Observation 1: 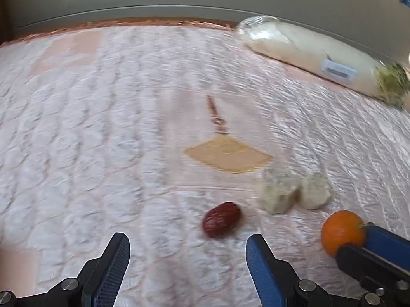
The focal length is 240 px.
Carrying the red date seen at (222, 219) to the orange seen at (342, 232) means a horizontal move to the right in the frame.
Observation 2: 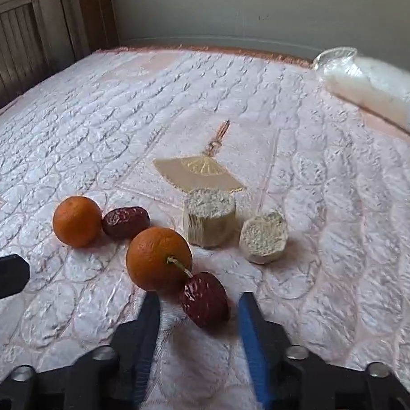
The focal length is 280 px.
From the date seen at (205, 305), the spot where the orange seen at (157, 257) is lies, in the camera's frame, 2.2 cm to the left, 2.1 cm up and 0.3 cm forward.
